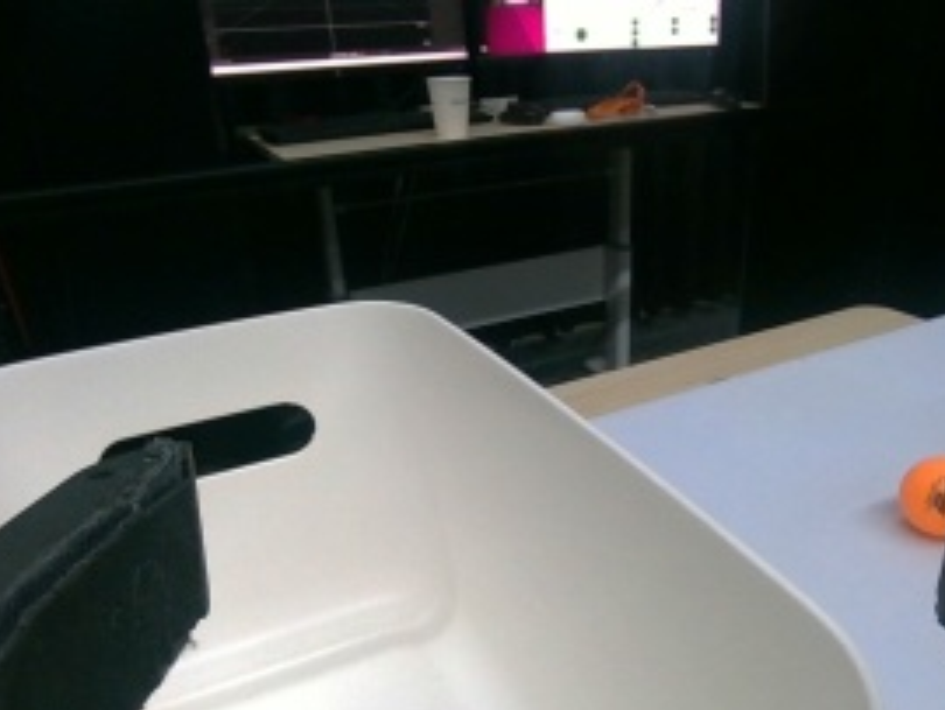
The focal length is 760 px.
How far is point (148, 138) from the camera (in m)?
1.264
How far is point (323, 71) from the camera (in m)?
1.522
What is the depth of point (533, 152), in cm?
121.0
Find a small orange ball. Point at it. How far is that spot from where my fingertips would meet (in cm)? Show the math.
Where the fingertips would meet: pixel (568, 470), depth ≈ 11.4 cm
Small orange ball: pixel (932, 480), depth ≈ 38.0 cm
Ahead = object depth - fingertip depth = 38.0 - 11.4 = 26.6 cm
Right of the fingertips ≈ 20.6 cm
Down from the fingertips ≈ 2.3 cm
Total distance = sqrt(ahead^2 + right^2 + down^2) = sqrt(26.6^2 + 20.6^2 + 2.3^2) = 33.7 cm
